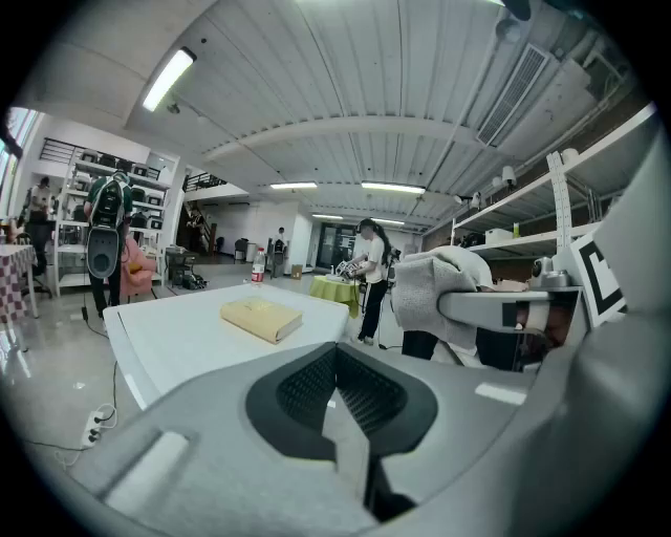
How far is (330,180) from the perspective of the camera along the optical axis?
12.846 feet

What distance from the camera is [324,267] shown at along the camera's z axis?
5.56 metres

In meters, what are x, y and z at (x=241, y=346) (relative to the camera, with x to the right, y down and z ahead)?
(-0.243, 0.214, 0.352)

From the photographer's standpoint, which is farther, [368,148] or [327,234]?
[327,234]

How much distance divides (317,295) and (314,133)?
7.775ft

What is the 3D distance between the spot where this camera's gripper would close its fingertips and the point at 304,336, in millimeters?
421

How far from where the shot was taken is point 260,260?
0.87 metres

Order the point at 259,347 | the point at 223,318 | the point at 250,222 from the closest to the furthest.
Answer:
the point at 259,347
the point at 223,318
the point at 250,222

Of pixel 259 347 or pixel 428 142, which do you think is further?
pixel 428 142

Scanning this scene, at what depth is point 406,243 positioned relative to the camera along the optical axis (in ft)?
16.96

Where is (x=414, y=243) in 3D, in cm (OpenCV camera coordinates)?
(277.2, -73.0, 512.6)

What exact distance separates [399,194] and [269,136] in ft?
11.25

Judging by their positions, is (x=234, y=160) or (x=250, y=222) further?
(x=250, y=222)

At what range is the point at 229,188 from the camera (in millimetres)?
4804

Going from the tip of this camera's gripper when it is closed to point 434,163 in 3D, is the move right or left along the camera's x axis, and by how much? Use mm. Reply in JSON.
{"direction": "right", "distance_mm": 1847}

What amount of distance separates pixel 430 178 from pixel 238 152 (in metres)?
4.17

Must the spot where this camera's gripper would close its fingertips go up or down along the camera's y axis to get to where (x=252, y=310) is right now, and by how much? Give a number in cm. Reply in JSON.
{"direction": "down", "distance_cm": 9.8}

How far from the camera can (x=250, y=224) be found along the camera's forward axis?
5.50 meters

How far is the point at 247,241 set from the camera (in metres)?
5.53

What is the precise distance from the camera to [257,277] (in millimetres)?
867

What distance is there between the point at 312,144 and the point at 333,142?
400mm

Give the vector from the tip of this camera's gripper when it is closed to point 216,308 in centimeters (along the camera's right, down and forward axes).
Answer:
(-46.3, 11.7, 40.5)

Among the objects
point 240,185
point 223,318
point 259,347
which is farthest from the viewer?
point 240,185

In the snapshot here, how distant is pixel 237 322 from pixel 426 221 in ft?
19.31

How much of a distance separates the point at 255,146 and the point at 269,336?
3.35 metres

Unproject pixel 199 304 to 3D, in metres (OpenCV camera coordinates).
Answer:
(-0.534, 0.158, 0.506)

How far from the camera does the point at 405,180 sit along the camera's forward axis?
10.765 feet
